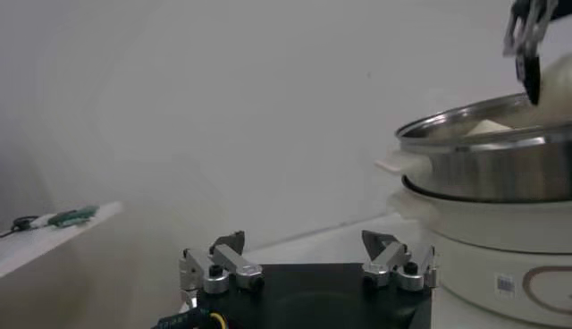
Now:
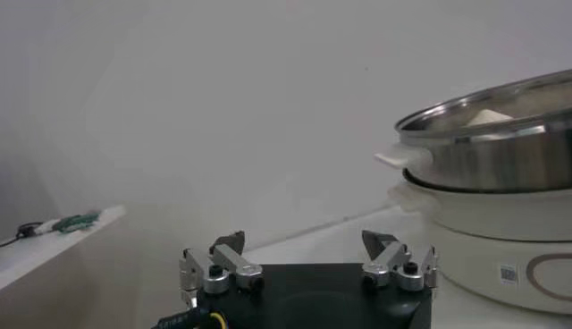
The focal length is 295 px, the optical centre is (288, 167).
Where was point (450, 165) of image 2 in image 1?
[449, 174]
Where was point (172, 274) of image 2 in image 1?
[166, 273]
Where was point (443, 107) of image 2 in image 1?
[444, 116]
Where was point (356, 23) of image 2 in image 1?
[360, 30]
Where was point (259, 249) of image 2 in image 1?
[259, 250]
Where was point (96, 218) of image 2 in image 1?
[93, 214]
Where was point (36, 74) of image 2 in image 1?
[39, 68]
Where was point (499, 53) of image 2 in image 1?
[501, 65]
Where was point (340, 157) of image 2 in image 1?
[339, 162]
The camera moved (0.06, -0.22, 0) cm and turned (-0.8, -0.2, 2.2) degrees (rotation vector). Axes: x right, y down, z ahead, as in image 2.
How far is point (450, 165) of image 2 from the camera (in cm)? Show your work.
In image 1: (449, 174)
Lens distortion: small
With the camera's turn undone = (449, 174) rotated by (0.8, 0.2, -2.2) degrees = (450, 164)
Shift in y = 164 - 165 = -1 px, too small to triangulate
Estimated depth ~ 32.4 cm
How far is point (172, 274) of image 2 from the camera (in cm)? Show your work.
In image 1: (166, 273)
Lens distortion: small
With the camera's turn undone = (166, 273) rotated by (0.8, 0.2, -2.2) degrees = (172, 273)
Shift in y = 273 - 274 = -1 px, too small to triangulate
Estimated depth ~ 73.1 cm
